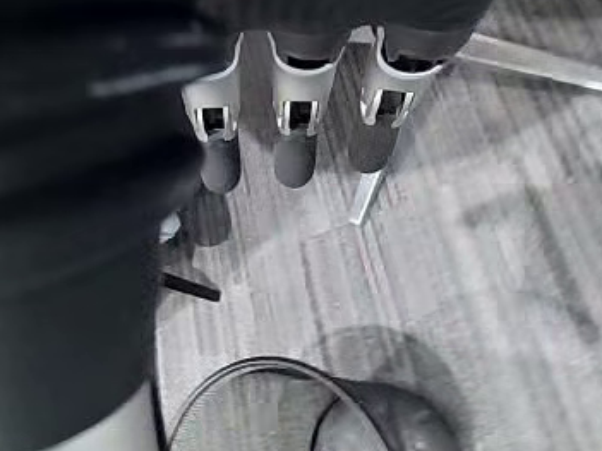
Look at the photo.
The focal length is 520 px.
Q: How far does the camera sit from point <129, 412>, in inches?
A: Approximately 2.8 inches
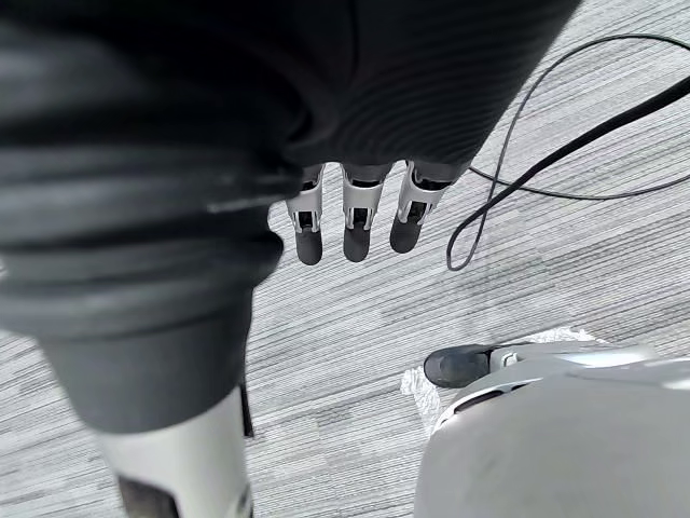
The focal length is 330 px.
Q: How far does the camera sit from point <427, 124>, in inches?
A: Approximately 2.5 inches
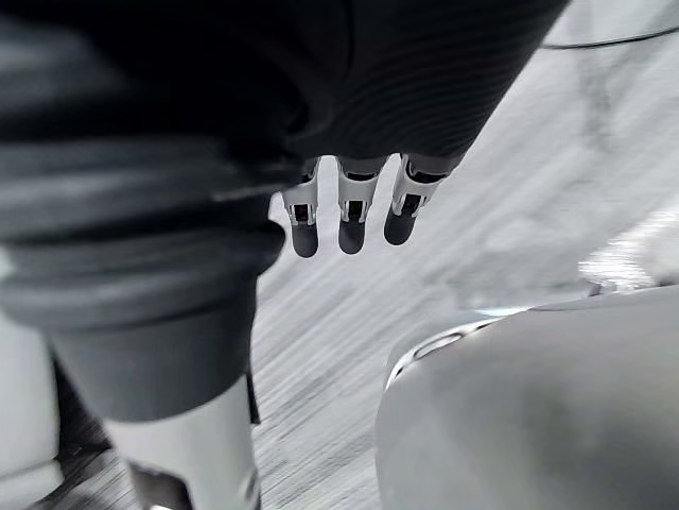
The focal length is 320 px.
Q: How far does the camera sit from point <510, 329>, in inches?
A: Approximately 5.7 inches
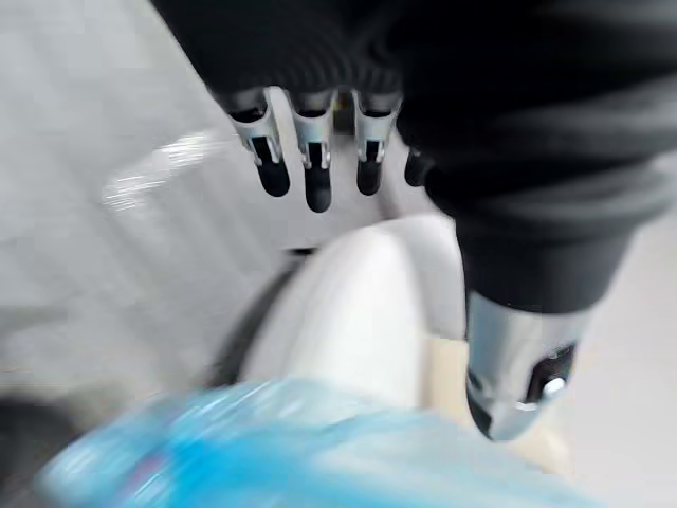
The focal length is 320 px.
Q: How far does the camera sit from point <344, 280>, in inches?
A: Approximately 26.8 inches
